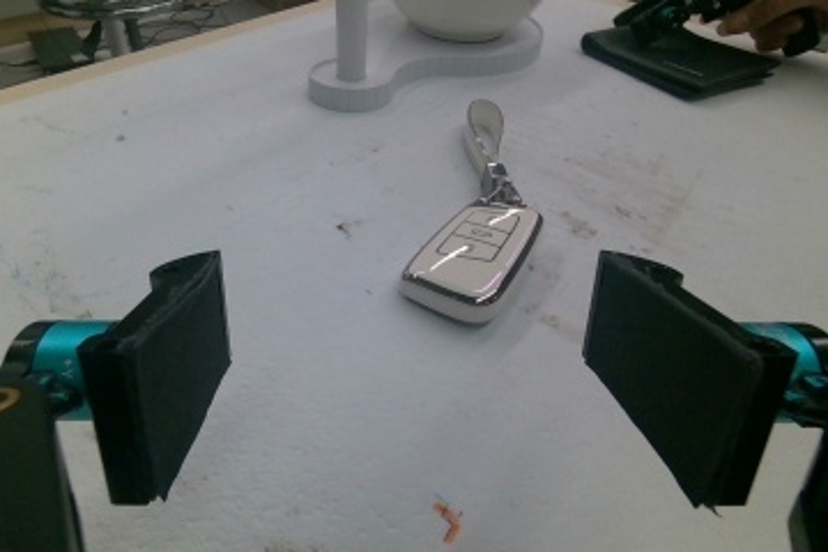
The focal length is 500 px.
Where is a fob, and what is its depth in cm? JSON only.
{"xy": [458, 277], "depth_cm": 18.9}
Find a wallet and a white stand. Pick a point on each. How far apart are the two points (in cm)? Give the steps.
Wallet: pixel (691, 65), depth ~ 37.3 cm
White stand: pixel (355, 83), depth ~ 32.5 cm
Gap across the image ~ 25.5 cm
Depth gap = 37.3 - 32.5 = 4.8 cm
Distance = sqrt(gap across the image**2 + depth gap**2) = sqrt(25.5**2 + 4.8**2) = 25.9 cm
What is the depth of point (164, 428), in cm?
7.6
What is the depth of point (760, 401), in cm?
6.7
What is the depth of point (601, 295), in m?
0.104
